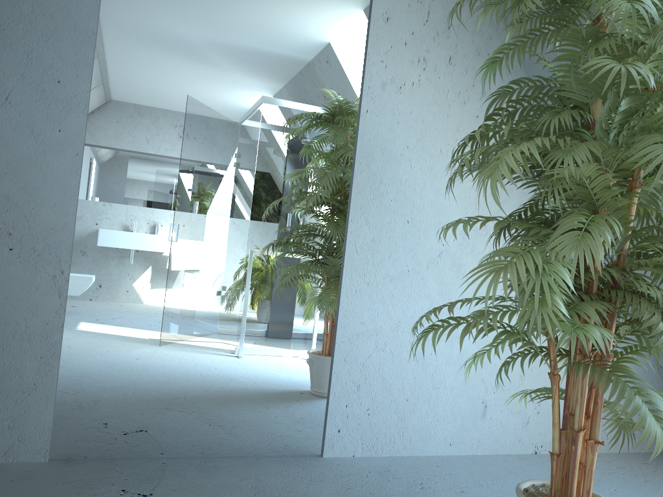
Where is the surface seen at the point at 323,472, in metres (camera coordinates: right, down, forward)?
(-0.03, 0.92, 2.35)

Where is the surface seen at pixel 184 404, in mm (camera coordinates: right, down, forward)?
(-596, 633, 2335)

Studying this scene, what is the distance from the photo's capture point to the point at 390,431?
8.62 feet

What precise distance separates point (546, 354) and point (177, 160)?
1.54 meters

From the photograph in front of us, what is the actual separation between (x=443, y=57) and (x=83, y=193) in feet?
5.53

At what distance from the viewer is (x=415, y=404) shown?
8.75ft

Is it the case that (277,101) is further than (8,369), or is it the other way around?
(277,101)

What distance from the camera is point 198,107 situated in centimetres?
232

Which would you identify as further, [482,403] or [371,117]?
[482,403]

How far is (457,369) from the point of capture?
2.74m

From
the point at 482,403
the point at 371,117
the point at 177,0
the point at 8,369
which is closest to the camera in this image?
the point at 8,369

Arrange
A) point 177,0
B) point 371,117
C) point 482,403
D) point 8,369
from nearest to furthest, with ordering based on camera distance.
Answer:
1. point 8,369
2. point 177,0
3. point 371,117
4. point 482,403

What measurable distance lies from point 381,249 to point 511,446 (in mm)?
1214

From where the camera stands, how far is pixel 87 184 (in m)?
2.19

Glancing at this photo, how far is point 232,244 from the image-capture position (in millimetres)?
2383

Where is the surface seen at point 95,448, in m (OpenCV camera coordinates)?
(-0.92, 0.78, 2.23)

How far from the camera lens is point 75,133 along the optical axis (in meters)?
2.16

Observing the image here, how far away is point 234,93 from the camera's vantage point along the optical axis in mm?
2369

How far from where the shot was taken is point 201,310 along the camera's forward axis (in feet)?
7.71

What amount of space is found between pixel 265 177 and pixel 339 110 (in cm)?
45

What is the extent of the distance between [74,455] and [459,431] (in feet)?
5.55

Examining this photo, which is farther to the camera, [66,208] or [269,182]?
[269,182]

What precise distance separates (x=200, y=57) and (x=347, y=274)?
3.58ft
